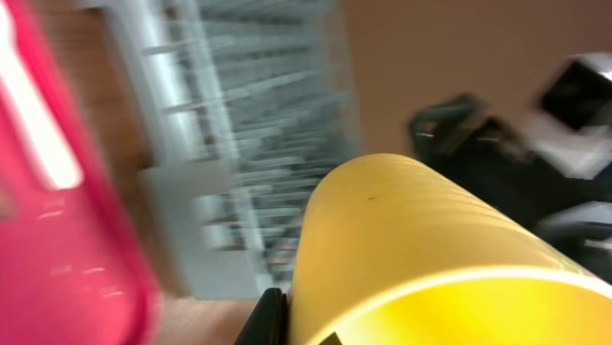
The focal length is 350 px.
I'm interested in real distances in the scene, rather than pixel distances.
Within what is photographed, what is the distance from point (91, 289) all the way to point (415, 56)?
768 millimetres

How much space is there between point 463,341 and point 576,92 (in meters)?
0.204

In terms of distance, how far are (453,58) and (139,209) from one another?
2.379ft

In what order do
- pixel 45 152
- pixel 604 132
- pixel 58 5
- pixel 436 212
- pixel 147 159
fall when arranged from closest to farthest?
pixel 436 212, pixel 604 132, pixel 45 152, pixel 58 5, pixel 147 159

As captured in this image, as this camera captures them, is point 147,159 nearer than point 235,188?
No

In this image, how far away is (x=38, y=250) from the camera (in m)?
0.242

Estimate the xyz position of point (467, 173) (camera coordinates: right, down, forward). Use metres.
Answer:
(0.121, 0.001, 0.269)

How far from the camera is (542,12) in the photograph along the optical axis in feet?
2.336

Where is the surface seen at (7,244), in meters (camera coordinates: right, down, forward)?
(-0.202, 0.048, 0.225)

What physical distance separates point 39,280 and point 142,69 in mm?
186

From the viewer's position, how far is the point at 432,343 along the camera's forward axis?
0.379 ft

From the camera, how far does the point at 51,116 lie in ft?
0.836

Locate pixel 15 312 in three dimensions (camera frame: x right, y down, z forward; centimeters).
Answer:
(-19.8, 9.5, 22.5)

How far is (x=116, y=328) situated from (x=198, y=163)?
16.1cm

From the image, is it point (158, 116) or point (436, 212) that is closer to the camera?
point (436, 212)

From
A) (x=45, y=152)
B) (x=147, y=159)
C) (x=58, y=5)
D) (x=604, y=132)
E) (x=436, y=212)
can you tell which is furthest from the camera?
(x=147, y=159)

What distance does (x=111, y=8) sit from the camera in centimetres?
28.9

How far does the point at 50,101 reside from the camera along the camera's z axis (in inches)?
9.94

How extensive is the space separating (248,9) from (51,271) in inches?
16.72

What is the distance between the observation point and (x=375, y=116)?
0.878 m

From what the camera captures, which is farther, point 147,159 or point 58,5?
point 147,159

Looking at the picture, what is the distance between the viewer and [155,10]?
0.959 ft

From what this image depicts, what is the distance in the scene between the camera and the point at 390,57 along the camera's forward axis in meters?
0.821
